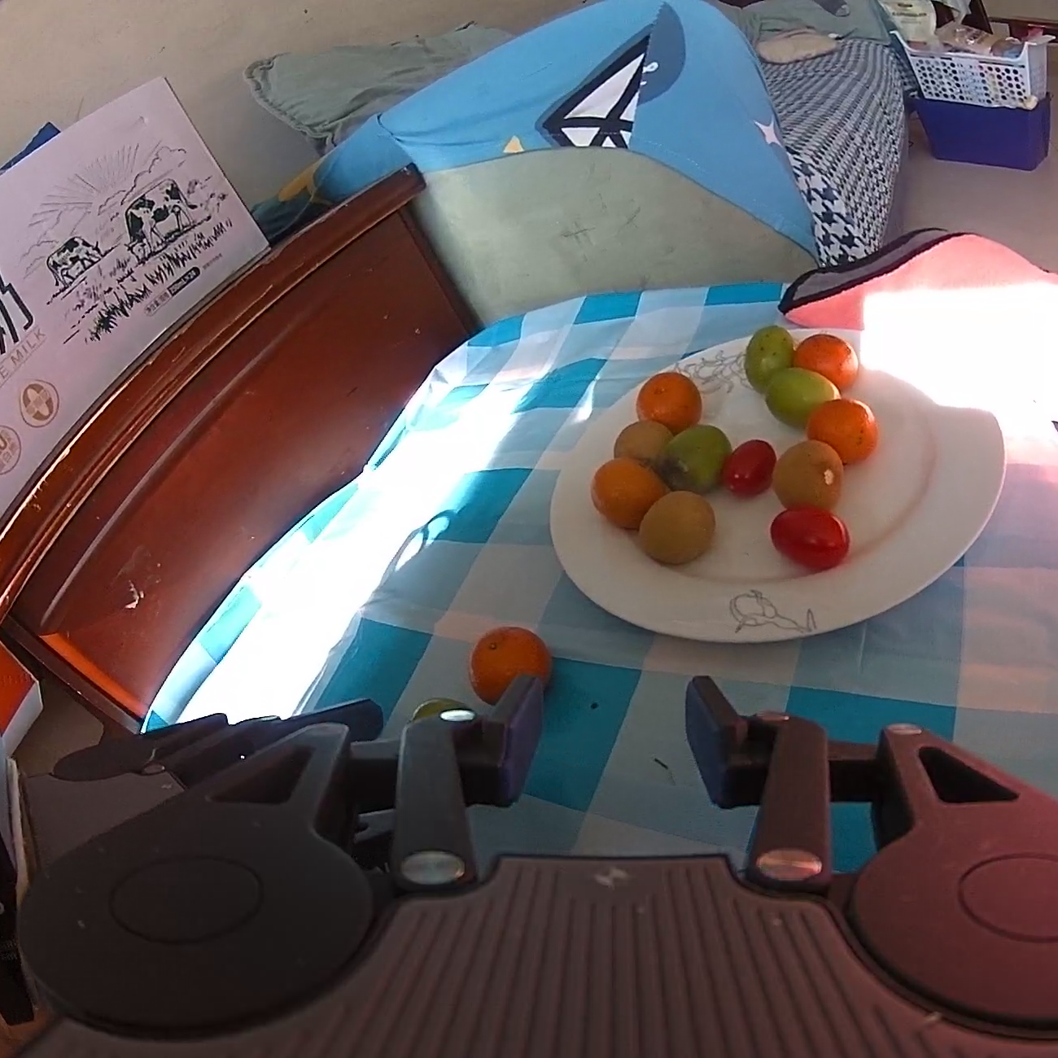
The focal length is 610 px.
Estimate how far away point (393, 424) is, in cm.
46.6
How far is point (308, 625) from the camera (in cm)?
32.8
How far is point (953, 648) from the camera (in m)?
0.17
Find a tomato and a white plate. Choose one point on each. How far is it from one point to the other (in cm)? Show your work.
Tomato: at (805, 534), depth ≈ 20.6 cm
White plate: at (923, 497), depth ≈ 20.9 cm
Gap across the image ≈ 5.3 cm
Depth gap = 20.9 − 20.6 = 0.3 cm
Distance = √(gap across the image² + depth gap²) = √(5.3² + 0.3²) = 5.3 cm
